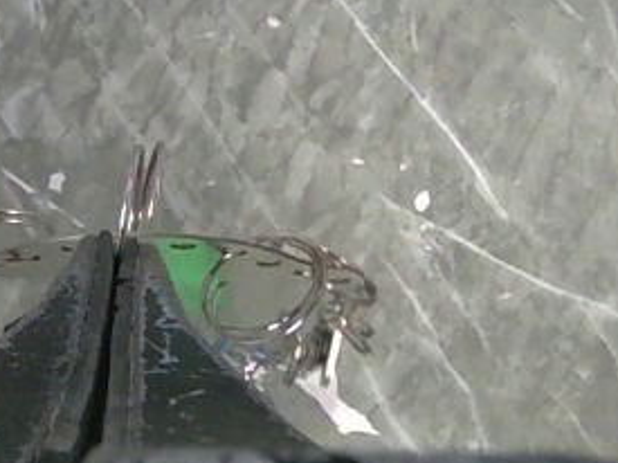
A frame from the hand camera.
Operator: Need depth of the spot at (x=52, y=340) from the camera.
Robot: 0.098m
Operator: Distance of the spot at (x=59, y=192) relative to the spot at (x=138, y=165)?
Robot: 0.033m
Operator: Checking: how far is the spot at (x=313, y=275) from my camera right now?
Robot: 0.373m
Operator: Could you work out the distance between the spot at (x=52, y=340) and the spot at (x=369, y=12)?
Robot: 0.329m
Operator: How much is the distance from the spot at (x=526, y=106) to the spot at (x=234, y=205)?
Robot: 0.125m
